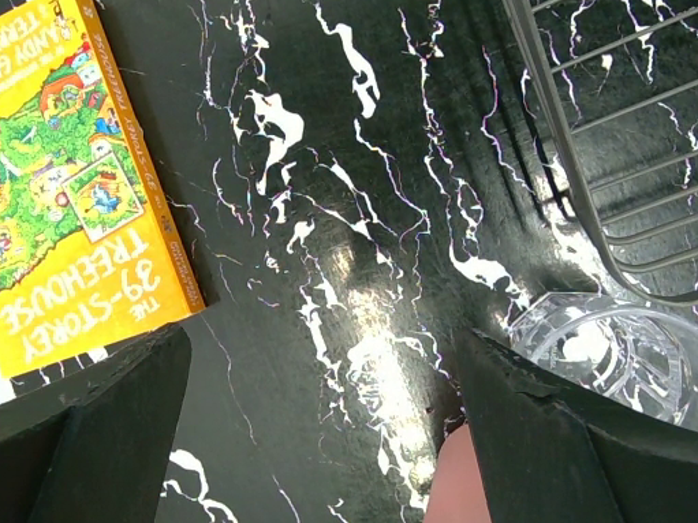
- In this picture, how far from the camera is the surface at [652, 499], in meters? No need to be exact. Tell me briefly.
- The z-distance from the camera to the surface at [652, 499] is 0.06 meters.
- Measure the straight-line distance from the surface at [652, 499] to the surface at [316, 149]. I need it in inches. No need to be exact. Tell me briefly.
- From the surface at [652, 499] to the surface at [316, 149] it is 10 inches.
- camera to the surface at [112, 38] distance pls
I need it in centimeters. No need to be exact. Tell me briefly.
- The surface at [112, 38] appears at a camera distance of 31 centimeters.
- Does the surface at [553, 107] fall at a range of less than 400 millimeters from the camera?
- yes
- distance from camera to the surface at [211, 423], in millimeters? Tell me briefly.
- The range from the camera to the surface at [211, 423] is 331 millimeters.
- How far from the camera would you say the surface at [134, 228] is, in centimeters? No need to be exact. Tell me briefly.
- The distance from the camera to the surface at [134, 228] is 30 centimeters.
